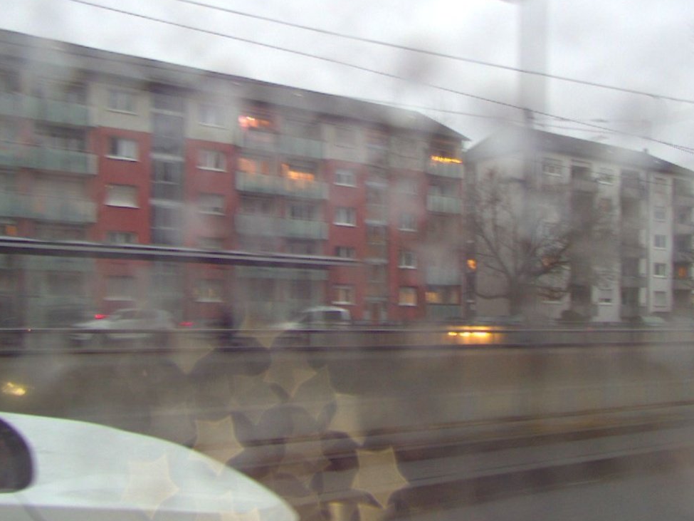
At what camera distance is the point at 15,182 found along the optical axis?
123 ft

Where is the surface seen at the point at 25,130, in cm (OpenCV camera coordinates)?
(-1749, -683, 3712)

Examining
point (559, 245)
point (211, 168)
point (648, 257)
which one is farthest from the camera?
point (648, 257)

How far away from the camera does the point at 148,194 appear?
40.9m

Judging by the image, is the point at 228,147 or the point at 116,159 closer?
the point at 116,159

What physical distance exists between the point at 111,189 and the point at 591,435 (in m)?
36.9

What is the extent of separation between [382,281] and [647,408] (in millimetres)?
43271

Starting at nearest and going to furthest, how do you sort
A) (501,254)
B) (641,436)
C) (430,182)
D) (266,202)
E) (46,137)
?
(641,436), (46,137), (266,202), (430,182), (501,254)

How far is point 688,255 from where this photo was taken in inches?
2892

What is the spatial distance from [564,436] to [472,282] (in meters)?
59.2

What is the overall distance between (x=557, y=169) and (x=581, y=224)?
11865mm

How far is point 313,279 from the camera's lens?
19782 millimetres

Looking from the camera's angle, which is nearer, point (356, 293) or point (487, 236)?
point (356, 293)

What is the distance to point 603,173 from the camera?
67682 mm

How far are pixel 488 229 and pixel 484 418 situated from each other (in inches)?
2305

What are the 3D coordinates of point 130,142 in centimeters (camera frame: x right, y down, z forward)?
(-1282, -669, 4080)

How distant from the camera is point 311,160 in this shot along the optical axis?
48748 mm

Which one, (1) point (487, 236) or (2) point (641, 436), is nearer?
(2) point (641, 436)

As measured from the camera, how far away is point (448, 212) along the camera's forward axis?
183 ft

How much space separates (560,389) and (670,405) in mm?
2120

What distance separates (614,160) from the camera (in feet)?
222

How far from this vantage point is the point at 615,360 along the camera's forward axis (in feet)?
25.6

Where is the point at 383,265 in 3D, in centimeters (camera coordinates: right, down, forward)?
(252, 36, 5159)
